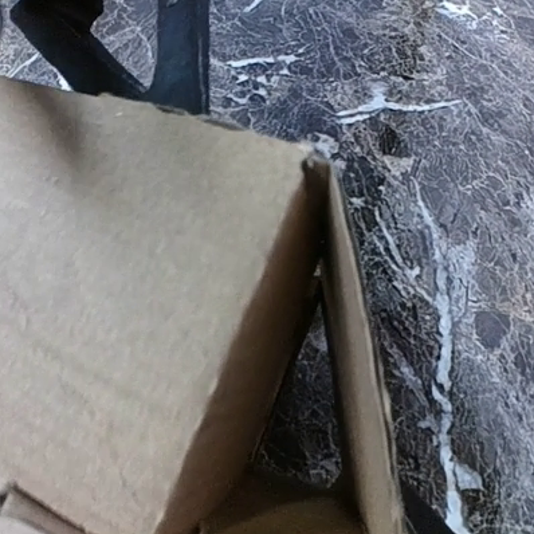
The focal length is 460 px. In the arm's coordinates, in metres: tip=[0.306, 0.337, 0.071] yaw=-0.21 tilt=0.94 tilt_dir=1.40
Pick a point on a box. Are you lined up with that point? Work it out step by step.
Box: at (67, 293)
Where the gripper would land if lowered vertically: (267, 484)
Gap right in the picture ≈ -0.026 m
Gap up in the picture ≈ 0.027 m
Picture right, in the arm's axes = (cos(yaw), sin(yaw)) = (cos(-0.21), sin(-0.21)) = (0.978, -0.208)
Picture up, in the arm's axes = (-sin(yaw), cos(yaw)) = (0.208, 0.978)
Move = gap right × picture right + gap up × picture up = -0.026 × (0.978, -0.208) + 0.027 × (0.208, 0.978) = (-0.020, 0.032) m
New position = tip + move = (0.306, 0.337) + (-0.020, 0.032) = (0.286, 0.369) m
Distance to move = √((-0.020)² + 0.032²) = 0.038 m
Lined up (within 0.02 m)? 0.038 ≥ 0.02, so no
